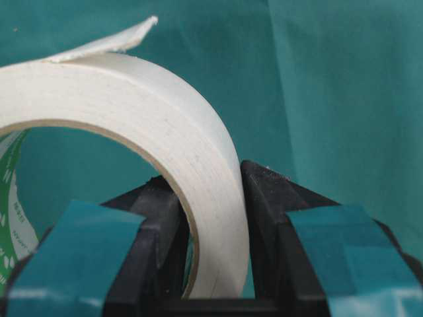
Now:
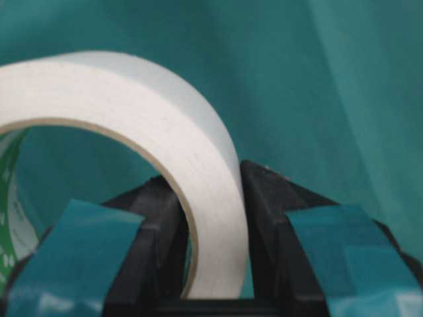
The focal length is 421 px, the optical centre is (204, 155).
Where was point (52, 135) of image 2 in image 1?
[68, 159]
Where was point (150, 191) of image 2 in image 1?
on the gripper
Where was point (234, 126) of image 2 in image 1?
hidden
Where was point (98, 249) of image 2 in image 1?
on the gripper
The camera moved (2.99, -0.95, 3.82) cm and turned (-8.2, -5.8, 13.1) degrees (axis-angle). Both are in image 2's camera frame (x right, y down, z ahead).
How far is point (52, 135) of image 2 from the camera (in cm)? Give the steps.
In image 1: (68, 159)
Lens distortion: small
With the camera's turn undone = (68, 159) rotated by (8.2, 5.8, -13.1) degrees = (111, 125)
Disparity in x = 111 − 52 = 59 px
Pixels from centre = 111 − 204 = -93 px
Depth = (focal length × move right − pixels from centre × move ahead) / disparity = (421 × 2.99 − (-93) × 3.82) / 59 = (1258.79 − (-355.26)) / 59 = 1614.05 / 59 = 27.4 cm
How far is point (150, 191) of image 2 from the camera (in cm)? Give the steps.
In image 1: it moves with the camera, so can't triangulate
Estimated depth ≈ 11.0 cm
